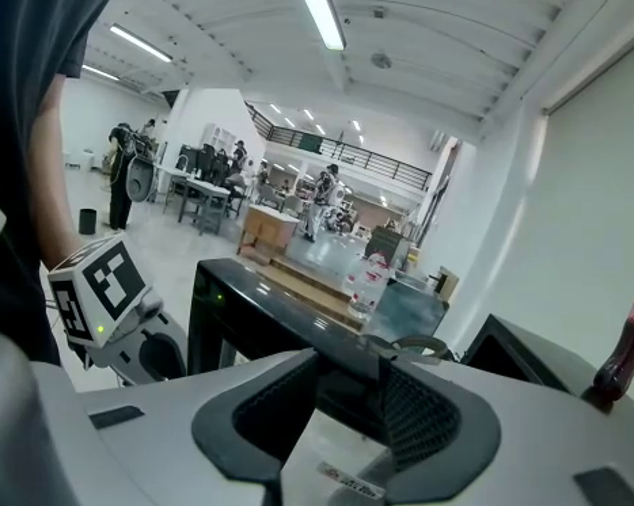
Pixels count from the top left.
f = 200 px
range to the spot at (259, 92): 2.8m
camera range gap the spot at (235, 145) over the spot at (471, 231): 2.5m
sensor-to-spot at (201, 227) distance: 2.9m
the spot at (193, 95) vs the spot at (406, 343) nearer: the spot at (406, 343)
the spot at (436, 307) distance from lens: 1.3m
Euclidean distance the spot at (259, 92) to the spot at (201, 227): 2.3m
